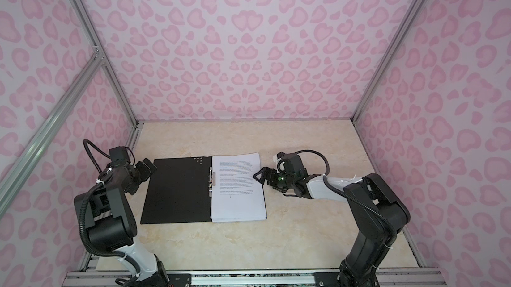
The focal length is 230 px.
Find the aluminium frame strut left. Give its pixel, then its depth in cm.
(14, 177), 56.3 cm
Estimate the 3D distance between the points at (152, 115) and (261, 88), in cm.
59.9
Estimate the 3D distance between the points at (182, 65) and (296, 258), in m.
0.90
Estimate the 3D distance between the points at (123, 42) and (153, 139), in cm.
46.3
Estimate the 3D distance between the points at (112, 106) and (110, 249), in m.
0.76
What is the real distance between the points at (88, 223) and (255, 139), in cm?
81.3
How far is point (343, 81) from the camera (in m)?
1.09
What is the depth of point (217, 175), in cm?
101.2
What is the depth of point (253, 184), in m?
0.98
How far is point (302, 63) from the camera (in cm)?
102.4
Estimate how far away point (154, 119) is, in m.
1.26
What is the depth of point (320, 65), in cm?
102.8
